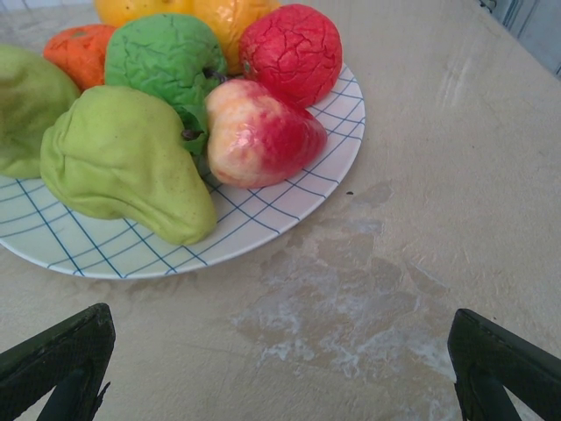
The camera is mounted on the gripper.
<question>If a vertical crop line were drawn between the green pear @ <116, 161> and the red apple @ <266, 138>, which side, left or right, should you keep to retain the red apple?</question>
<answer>Right</answer>
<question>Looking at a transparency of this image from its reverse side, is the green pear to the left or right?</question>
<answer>Right</answer>
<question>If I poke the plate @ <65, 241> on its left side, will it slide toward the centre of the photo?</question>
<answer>Yes</answer>
